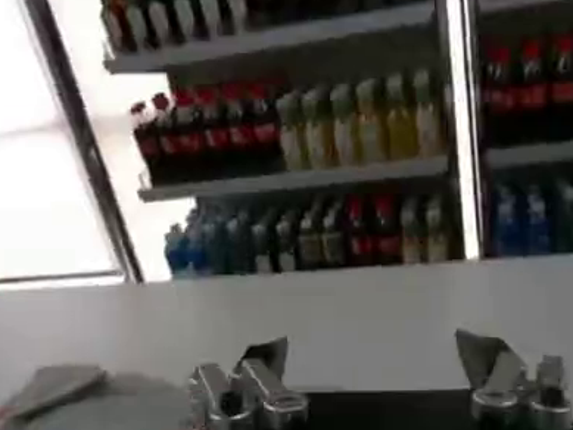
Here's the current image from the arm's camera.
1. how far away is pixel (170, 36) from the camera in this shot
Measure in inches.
54.3 inches
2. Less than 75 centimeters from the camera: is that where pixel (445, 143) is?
no
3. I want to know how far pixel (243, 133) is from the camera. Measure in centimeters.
135.8 centimeters
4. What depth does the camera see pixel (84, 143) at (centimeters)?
226.0 centimeters
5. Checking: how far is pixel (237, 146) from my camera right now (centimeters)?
137.5 centimeters
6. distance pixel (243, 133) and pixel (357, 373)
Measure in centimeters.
105.2 centimeters
